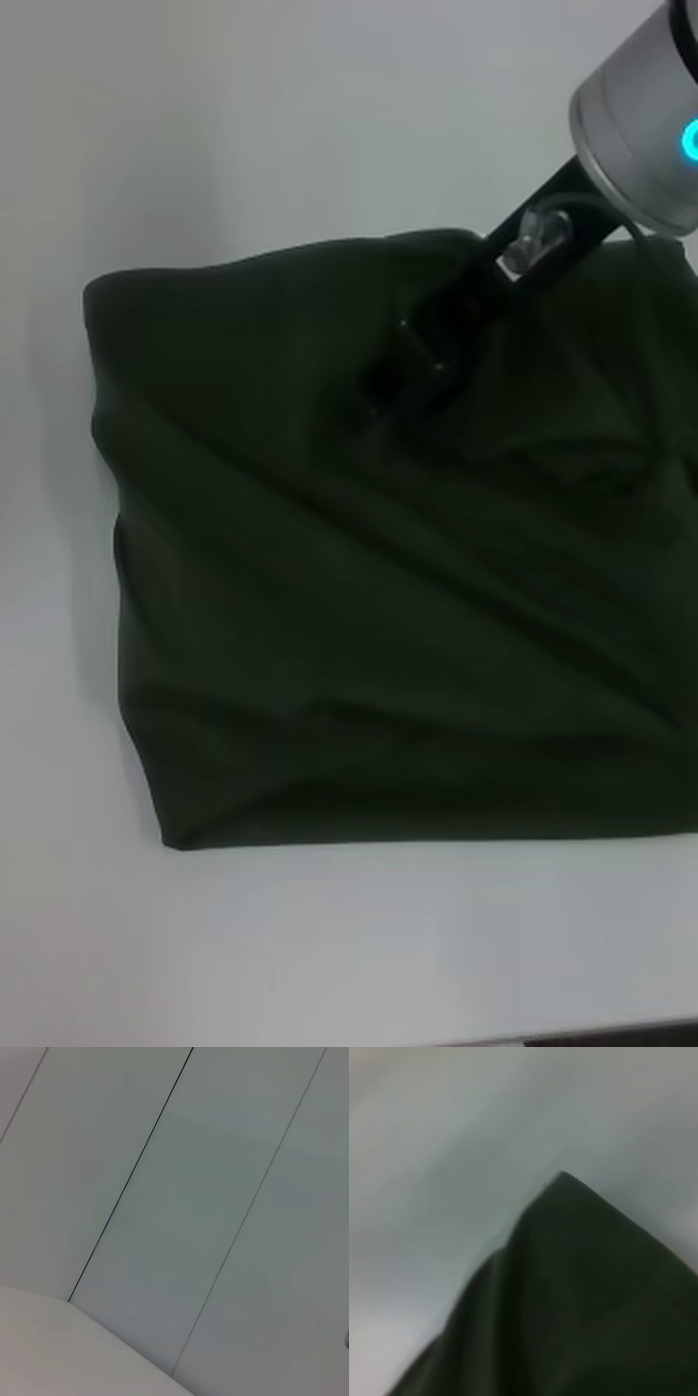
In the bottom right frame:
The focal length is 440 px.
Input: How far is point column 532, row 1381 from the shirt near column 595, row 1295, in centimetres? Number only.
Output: 6
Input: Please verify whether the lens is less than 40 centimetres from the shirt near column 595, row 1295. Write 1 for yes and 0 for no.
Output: 1
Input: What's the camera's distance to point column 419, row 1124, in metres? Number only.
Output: 0.40
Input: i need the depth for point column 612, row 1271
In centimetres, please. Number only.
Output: 25
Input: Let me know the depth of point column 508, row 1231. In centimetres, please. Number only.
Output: 32
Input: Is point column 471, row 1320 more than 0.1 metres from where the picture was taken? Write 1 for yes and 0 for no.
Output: 1
